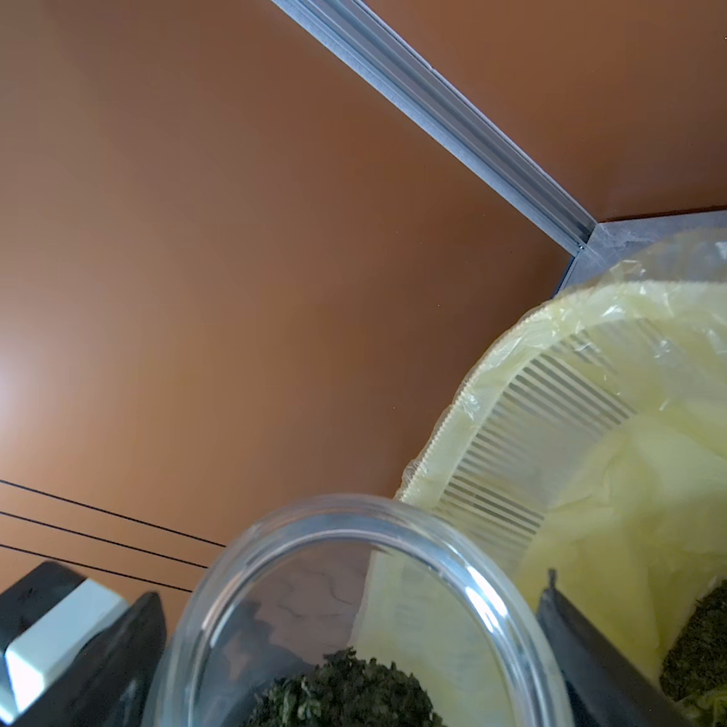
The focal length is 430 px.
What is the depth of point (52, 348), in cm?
49.0
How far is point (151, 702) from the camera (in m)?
0.085
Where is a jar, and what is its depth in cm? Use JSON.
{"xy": [352, 572], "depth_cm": 9.9}
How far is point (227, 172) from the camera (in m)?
0.513
